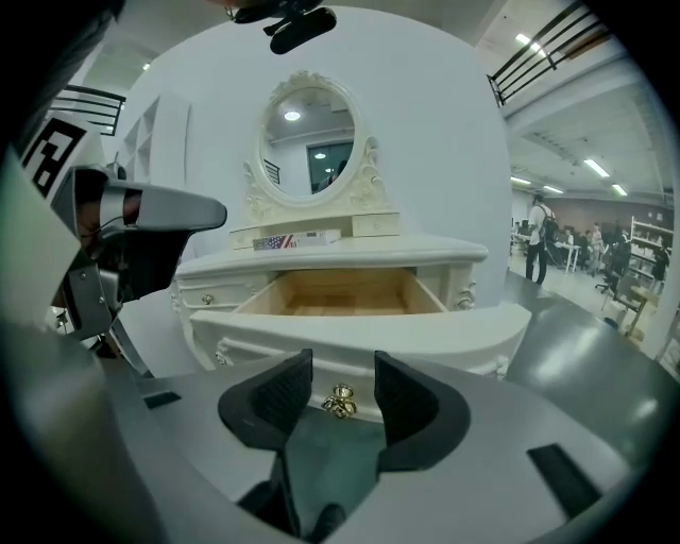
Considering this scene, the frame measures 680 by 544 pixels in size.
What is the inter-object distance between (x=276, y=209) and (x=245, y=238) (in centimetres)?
19.1

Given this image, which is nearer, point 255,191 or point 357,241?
point 357,241

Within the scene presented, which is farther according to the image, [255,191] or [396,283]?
[255,191]

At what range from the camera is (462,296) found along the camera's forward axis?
0.995 feet

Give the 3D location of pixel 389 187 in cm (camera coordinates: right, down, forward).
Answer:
(19.1, -36.1, 60.8)

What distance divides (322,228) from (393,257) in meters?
0.39

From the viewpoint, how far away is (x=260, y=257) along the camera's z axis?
322mm

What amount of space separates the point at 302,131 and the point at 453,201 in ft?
2.51

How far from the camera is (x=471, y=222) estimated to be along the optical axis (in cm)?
61.3

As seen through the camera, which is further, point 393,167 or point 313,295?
point 393,167

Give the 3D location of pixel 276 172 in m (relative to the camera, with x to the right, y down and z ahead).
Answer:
(-0.320, -0.486, 0.660)

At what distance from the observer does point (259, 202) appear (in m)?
0.66

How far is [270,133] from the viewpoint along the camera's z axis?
1.968ft

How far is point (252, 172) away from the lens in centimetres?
61.9

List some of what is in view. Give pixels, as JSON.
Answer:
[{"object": "gold knob", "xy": [341, 400]}]

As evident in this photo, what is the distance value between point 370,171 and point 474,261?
0.53 m

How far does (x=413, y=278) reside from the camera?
1.004 ft

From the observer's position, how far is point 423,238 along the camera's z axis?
1.460 ft
